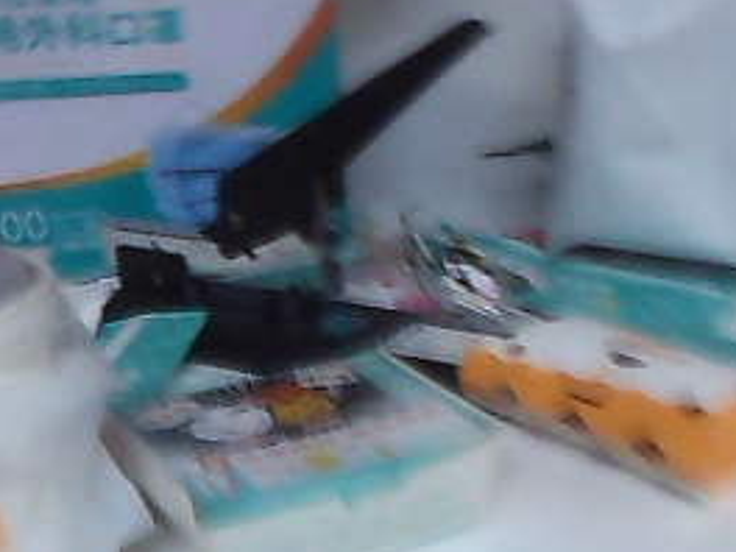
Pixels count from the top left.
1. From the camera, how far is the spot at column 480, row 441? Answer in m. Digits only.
0.469
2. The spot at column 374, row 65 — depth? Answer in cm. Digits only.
100.8
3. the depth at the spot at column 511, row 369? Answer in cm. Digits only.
54.5
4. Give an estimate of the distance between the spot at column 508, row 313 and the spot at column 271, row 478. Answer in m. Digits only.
0.187
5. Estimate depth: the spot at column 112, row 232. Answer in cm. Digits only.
71.4
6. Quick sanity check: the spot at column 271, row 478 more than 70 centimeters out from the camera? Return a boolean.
false
